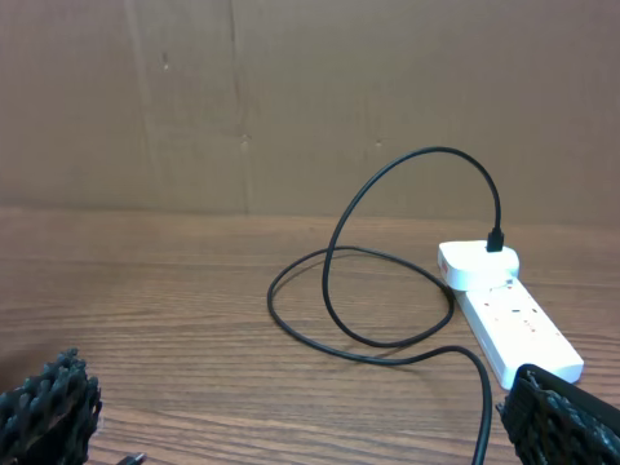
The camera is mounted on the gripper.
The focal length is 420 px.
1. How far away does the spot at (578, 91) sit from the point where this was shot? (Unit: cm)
51.1 cm
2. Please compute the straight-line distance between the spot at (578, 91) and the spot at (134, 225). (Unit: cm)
61.9 cm
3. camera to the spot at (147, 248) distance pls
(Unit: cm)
55.1 cm
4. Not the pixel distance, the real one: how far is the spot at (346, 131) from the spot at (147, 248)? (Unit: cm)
30.9 cm
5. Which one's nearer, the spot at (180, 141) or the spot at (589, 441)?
the spot at (589, 441)
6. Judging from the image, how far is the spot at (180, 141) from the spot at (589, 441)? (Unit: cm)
61.2 cm
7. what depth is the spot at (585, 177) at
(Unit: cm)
55.6 cm
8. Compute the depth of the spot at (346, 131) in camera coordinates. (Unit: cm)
57.1 cm
